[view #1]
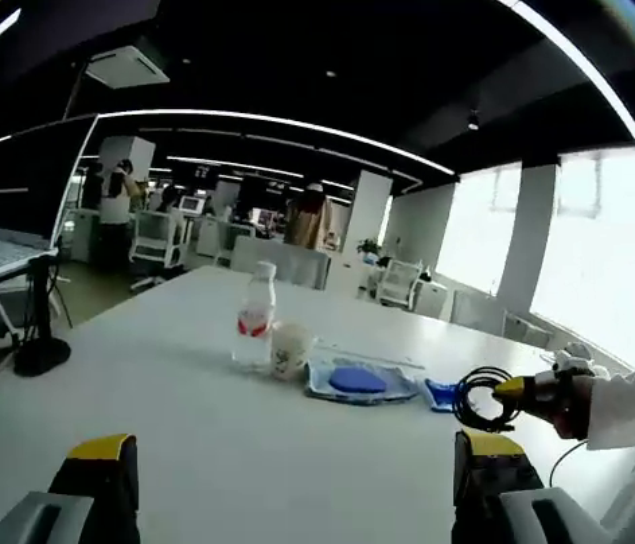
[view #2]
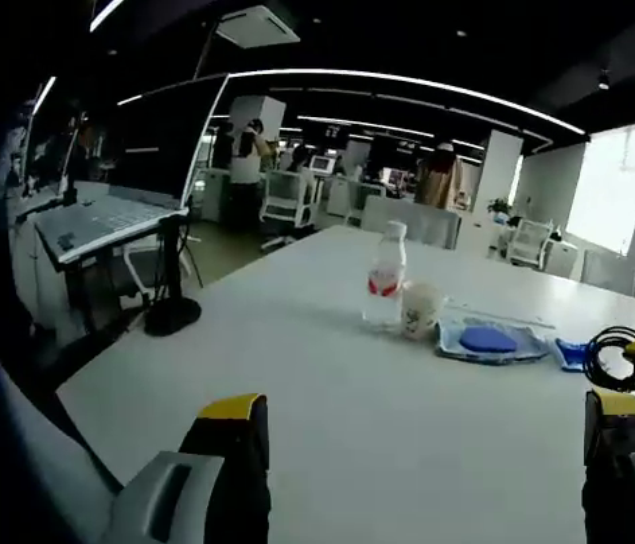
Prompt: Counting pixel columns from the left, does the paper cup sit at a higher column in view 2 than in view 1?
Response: yes

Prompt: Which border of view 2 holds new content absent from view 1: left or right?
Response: left

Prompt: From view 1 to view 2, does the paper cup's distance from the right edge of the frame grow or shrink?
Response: shrink

